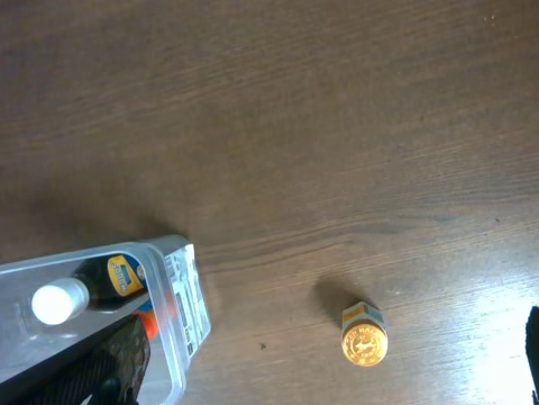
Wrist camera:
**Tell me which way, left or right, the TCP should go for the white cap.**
Left

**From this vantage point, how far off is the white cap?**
256 mm

